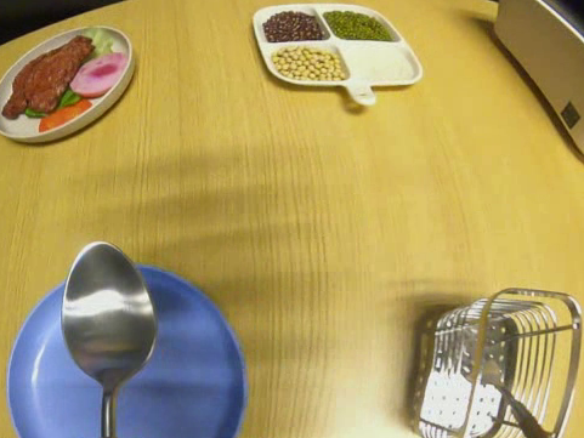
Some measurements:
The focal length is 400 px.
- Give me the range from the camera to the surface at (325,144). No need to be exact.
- 34 cm
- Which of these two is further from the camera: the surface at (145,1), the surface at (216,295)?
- The surface at (145,1)
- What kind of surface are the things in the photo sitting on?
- They are on a light yellowish tabletop with a wood grain.
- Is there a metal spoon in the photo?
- Yes, a shiny metal spoon is visible at the lower left.
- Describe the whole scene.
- A metal spoon is held over or rests above a blue plate at the lower left, and a wire basket with a utensil inside is at the lower right. Toward the back are a plate with a piece of meat and vegetables, and a white divided dish holding dark red, green and pale yellow beans. Part of a light-coloured boxy object shows at the upper right.
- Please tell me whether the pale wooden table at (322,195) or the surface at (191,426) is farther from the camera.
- The pale wooden table at (322,195)
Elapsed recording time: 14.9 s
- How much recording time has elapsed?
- 14.9 s
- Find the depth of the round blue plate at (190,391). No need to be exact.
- 25 cm
